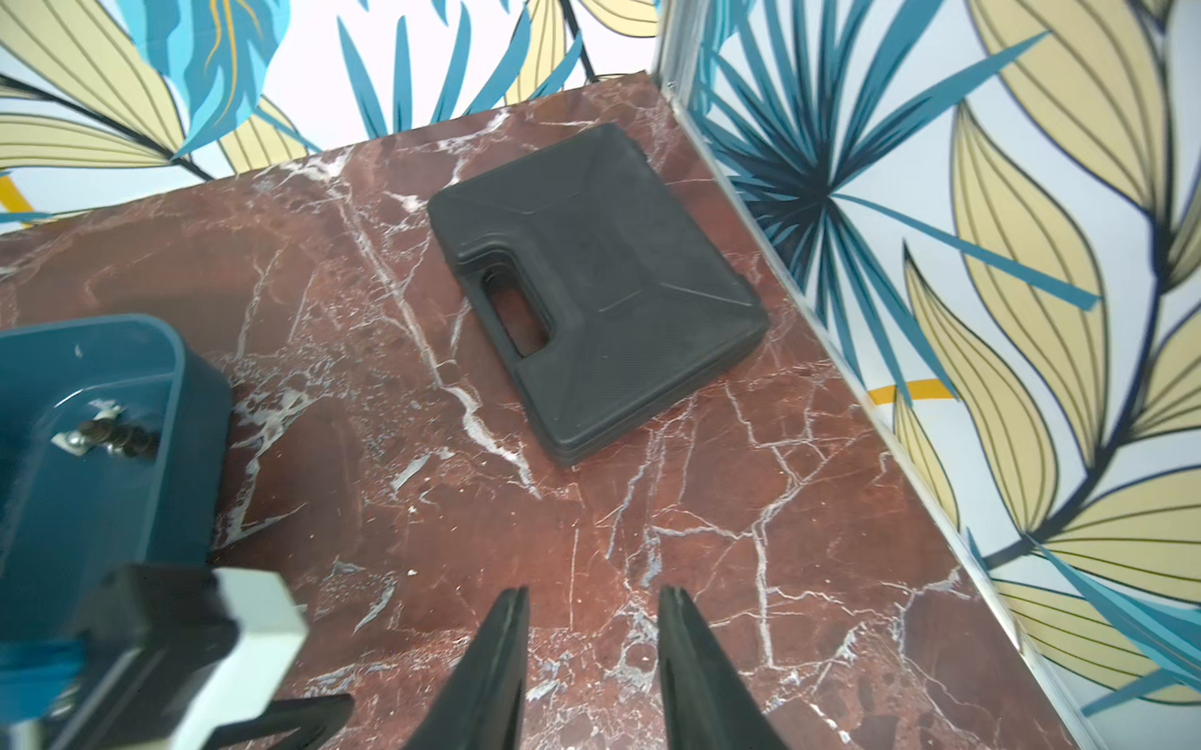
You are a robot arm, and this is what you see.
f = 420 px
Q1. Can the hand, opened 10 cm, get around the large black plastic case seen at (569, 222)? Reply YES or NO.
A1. NO

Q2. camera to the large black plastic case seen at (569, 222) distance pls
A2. 33.5 cm, roughly.

